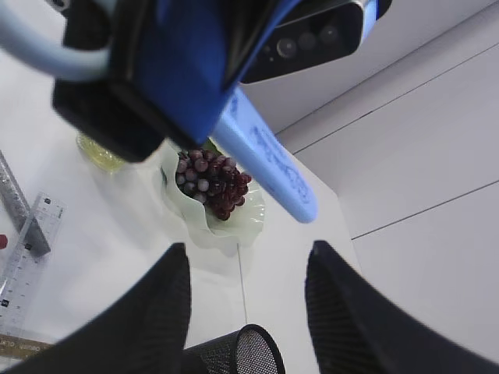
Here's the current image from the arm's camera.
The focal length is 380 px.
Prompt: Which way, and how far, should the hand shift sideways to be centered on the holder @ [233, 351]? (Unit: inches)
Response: left: 0.4 inches

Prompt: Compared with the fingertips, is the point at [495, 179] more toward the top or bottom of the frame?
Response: top

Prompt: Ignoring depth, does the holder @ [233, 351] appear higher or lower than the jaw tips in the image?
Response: lower

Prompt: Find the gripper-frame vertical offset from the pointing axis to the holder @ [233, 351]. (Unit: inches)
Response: down: 8.5 inches

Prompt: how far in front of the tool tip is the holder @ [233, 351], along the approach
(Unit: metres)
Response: around 0.149 metres

